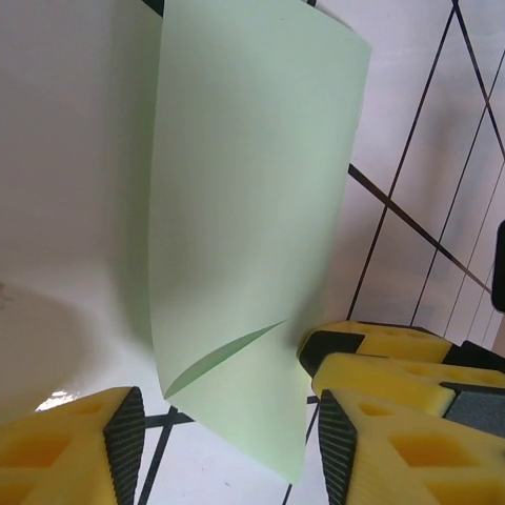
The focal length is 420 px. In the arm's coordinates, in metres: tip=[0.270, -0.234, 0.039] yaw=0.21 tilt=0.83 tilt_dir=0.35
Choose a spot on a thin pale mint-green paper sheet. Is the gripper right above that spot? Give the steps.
Thin pale mint-green paper sheet: pixel (261, 84)
Going straight down, the gripper lands at: (149, 354)
Error right in the picture ≈ 0.044 m
Error up in the picture ≈ 0.068 m
Picture right, in the arm's axes = (cos(yaw), sin(yaw)) = (cos(0.21), sin(0.21)) = (0.978, 0.208)
Picture up, in the arm's axes = (-sin(yaw), cos(yaw)) = (-0.208, 0.978)
Move = error right · picture right + error up · picture up = 0.044 · (0.978, 0.208) + 0.068 · (-0.208, 0.978) = (0.029, 0.076) m
New position = tip + move = (0.270, -0.234) + (0.029, 0.076) = (0.299, -0.158) m
Length of the move = √(0.029² + 0.076²) = 0.081 m
Lined up (within 0.02 m)? 0.081 ≥ 0.02, so no
